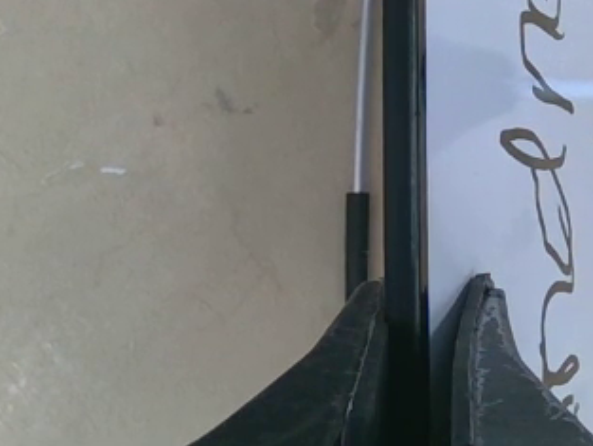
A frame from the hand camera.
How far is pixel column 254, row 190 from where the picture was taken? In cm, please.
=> 36.4 cm
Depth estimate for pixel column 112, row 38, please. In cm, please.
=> 35.6 cm
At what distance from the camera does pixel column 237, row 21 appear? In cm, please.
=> 36.2 cm
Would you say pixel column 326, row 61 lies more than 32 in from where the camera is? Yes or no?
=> No
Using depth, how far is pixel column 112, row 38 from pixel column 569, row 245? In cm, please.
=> 22.5 cm
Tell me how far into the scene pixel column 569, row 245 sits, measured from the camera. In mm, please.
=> 205 mm
